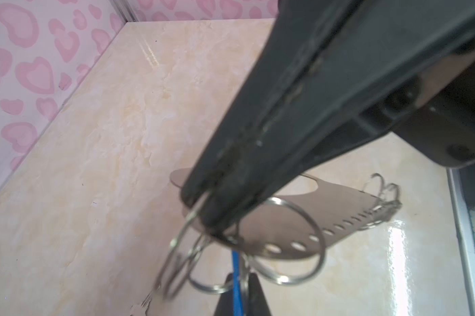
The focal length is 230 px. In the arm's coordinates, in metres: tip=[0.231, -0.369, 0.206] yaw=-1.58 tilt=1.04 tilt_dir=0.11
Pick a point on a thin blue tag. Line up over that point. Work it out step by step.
Thin blue tag: pixel (238, 304)
Going straight down, the gripper lands at: (272, 301)
Offset right in the image ≈ 0.003 m
Offset up in the image ≈ -0.006 m
Image right, in the arm's axes = (cos(yaw), sin(yaw)) = (cos(-1.58), sin(-1.58)) = (-0.009, -1.000)
Image up, in the arm's axes = (-sin(yaw), cos(yaw)) = (1.000, -0.009)
Move = offset right * image right + offset up * image up = 0.003 * (-0.009, -1.000) + (-0.006) * (1.000, -0.009) = (-0.006, -0.003) m
New position = tip + move = (0.231, -0.369) + (-0.006, -0.003) = (0.225, -0.372) m
Length of the move = sqrt((-0.006)^2 + (-0.003)^2) = 0.007 m
Lined up before the move (within 0.02 m)? 0.007 < 0.02, so yes
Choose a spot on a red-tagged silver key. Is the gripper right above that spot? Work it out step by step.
Red-tagged silver key: pixel (136, 315)
Going straight down, the gripper lands at: (272, 301)
Offset right in the image ≈ -0.166 m
Offset up in the image ≈ -0.012 m
Image right, in the arm's axes = (cos(yaw), sin(yaw)) = (cos(-1.58), sin(-1.58)) = (-0.009, -1.000)
Image up, in the arm's axes = (-sin(yaw), cos(yaw)) = (1.000, -0.009)
Move = offset right * image right + offset up * image up = -0.166 * (-0.009, -1.000) + (-0.012) * (1.000, -0.009) = (-0.011, 0.166) m
New position = tip + move = (0.231, -0.369) + (-0.011, 0.166) = (0.220, -0.203) m
Length of the move = sqrt((-0.011)^2 + 0.166^2) = 0.166 m
Lined up (within 0.02 m)? 0.166 >= 0.02, so no
